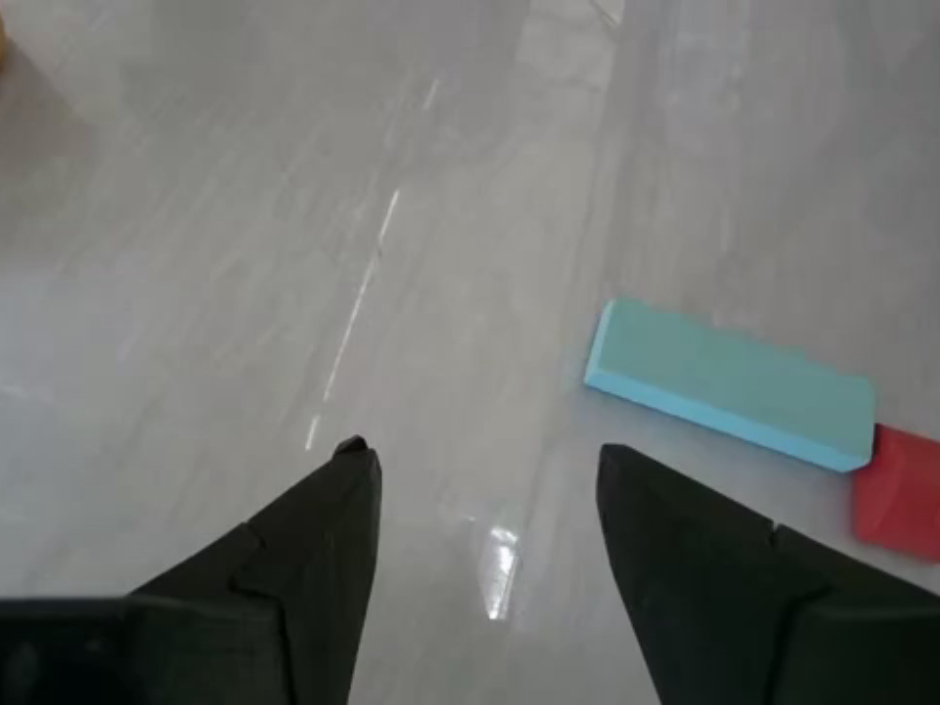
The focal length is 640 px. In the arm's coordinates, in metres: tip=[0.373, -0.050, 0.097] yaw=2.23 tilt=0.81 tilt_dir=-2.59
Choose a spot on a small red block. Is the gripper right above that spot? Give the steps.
Small red block: pixel (923, 492)
Spot straight below the gripper: (435, 555)
Offset right in the image ≈ 0.144 m
Offset up in the image ≈ 0.016 m
Image right, in the arm's axes = (cos(yaw), sin(yaw)) = (cos(2.23), sin(2.23)) = (-0.612, 0.790)
Image up, in the arm's axes = (-sin(yaw), cos(yaw)) = (-0.790, -0.612)
Move = offset right · image right + offset up · image up = 0.144 · (-0.612, 0.790) + 0.016 · (-0.790, -0.612) = (-0.101, 0.104) m
Goal = tip + move = (0.373, -0.050) + (-0.101, 0.104) = (0.272, 0.054) m
Distance to move = √((-0.101)² + 0.104²) = 0.145 m
Lined up (within 0.02 m)? 0.145 ≥ 0.02, so no
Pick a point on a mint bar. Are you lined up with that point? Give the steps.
Mint bar: pixel (733, 384)
Spot straight below the gripper: (435, 555)
Offset right in the image ≈ 0.093 m
Offset up in the image ≈ 0.050 m
Image right, in the arm's axes = (cos(yaw), sin(yaw)) = (cos(2.23), sin(2.23)) = (-0.612, 0.790)
Image up, in the arm's axes = (-sin(yaw), cos(yaw)) = (-0.790, -0.612)
Move = offset right · image right + offset up · image up = 0.093 · (-0.612, 0.790) + 0.050 · (-0.790, -0.612) = (-0.096, 0.043) m
Goal = tip + move = (0.373, -0.050) + (-0.096, 0.043) = (0.277, -0.007) m
Distance to move = √((-0.096)² + 0.043²) = 0.105 m
Lined up (within 0.02 m)? 0.105 ≥ 0.02, so no
